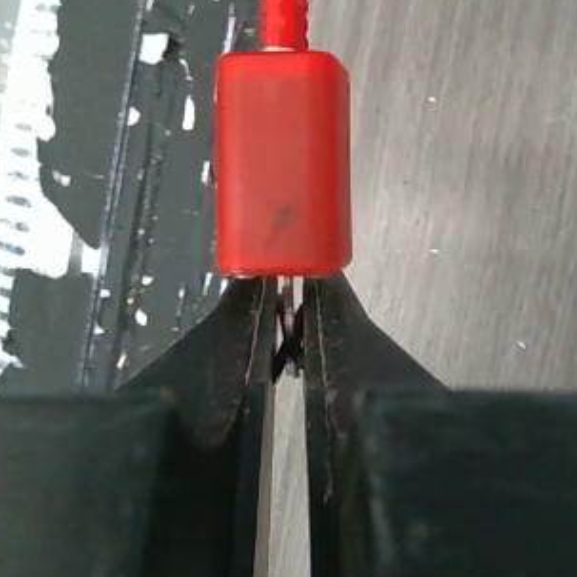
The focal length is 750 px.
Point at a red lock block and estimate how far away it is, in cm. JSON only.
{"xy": [280, 101], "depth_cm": 10.1}
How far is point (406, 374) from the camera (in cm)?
8.7
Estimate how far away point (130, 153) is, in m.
0.320
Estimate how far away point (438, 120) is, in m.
0.274
